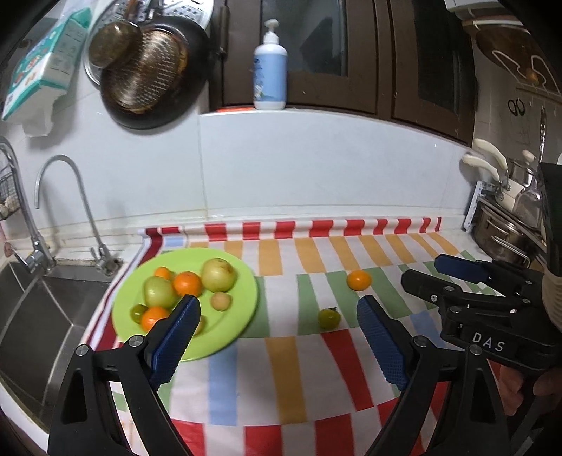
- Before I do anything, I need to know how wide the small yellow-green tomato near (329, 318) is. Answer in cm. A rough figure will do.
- 3 cm
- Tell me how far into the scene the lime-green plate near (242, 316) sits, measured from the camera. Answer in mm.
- 253 mm
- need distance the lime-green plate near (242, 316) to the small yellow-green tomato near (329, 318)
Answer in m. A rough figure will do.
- 0.11 m
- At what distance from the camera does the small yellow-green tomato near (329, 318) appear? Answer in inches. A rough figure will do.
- 10 in
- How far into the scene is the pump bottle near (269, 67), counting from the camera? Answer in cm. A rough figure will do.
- 29 cm
